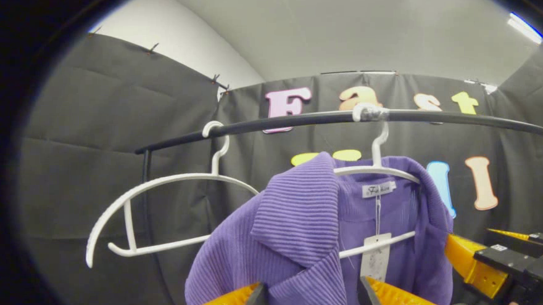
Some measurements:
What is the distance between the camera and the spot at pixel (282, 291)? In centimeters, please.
10.7cm

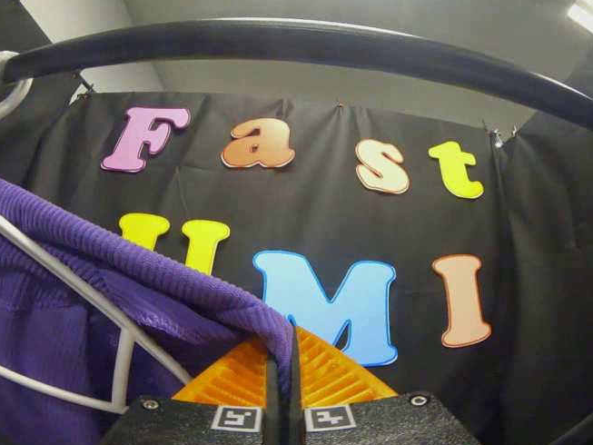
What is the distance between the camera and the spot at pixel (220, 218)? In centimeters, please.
77.1cm

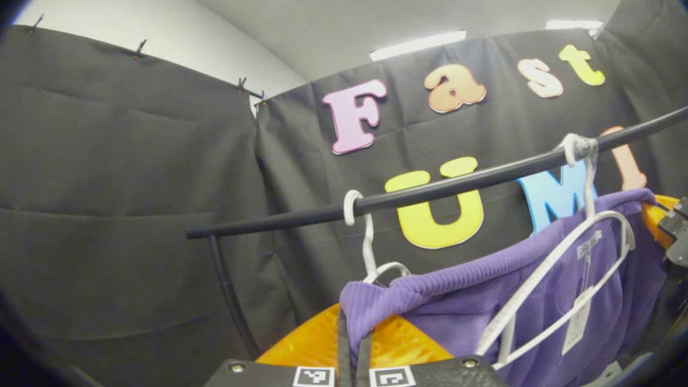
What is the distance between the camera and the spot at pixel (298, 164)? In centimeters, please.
100.8cm

